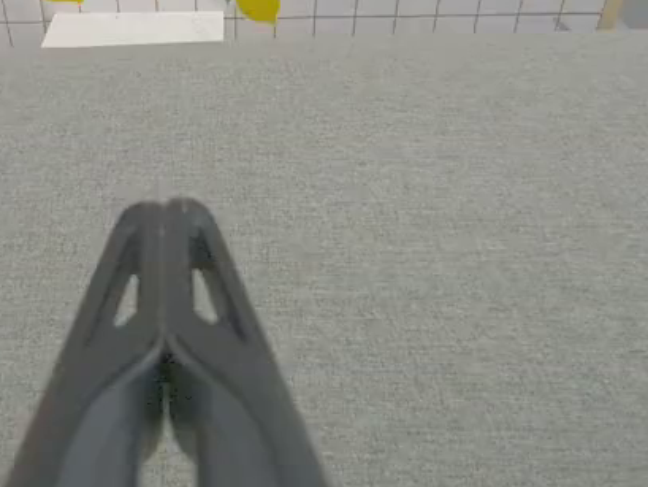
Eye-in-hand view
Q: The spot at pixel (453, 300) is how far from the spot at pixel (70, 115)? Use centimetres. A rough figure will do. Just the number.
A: 20
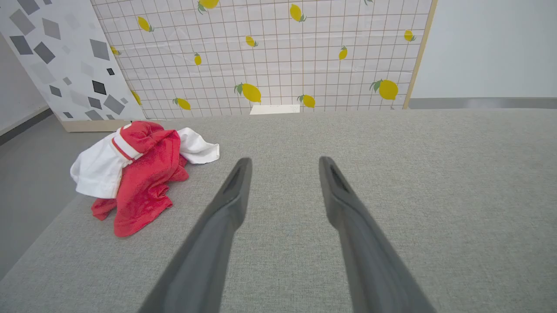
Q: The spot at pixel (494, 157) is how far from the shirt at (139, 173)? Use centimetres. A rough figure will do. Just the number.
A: 48
